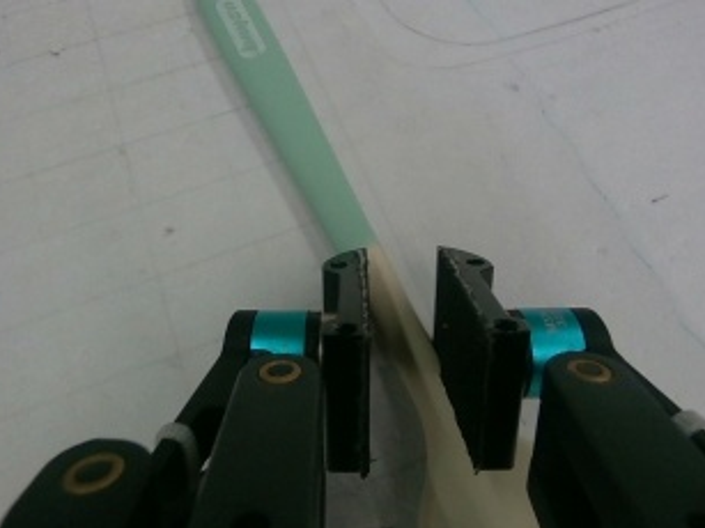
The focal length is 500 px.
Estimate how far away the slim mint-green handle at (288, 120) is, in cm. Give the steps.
True size ≈ 1.4 cm
Opposite edges: (267, 133), (311, 108)
Apparent size = √((311 − 267)² + (133 − 108)²) = 51 px
Depth = focal length × true size / apparent size = 500 × 1.4 / 51 = 13.7 cm
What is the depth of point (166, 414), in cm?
10.6
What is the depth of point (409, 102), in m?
0.136
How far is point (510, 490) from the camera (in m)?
0.084
